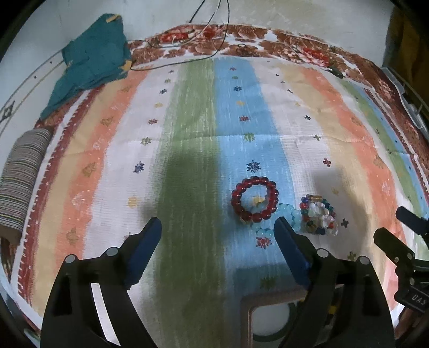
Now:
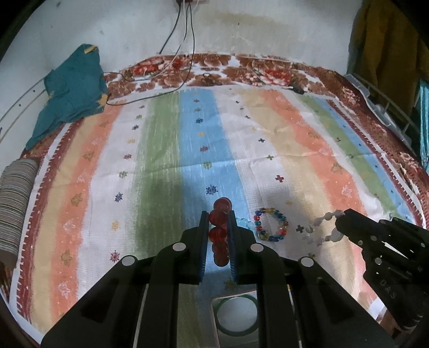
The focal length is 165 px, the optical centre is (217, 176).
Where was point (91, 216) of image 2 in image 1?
[104, 189]
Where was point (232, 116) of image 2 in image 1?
[273, 87]
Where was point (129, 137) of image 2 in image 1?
[156, 101]
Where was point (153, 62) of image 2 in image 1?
[182, 31]
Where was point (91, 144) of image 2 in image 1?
[111, 110]
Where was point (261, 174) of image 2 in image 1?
[308, 155]
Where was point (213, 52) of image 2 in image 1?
[247, 25]
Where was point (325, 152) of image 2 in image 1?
[367, 142]
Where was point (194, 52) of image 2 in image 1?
[228, 23]
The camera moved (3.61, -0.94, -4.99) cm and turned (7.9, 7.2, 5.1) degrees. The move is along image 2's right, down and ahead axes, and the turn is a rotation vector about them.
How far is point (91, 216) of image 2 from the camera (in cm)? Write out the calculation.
Same point in image 1: (104, 189)
Lens distortion: too large to triangulate
Depth ≈ 25.3 cm
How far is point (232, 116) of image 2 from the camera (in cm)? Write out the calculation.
Same point in image 1: (273, 87)
Lens distortion: too large to triangulate
Depth ≈ 46.9 cm
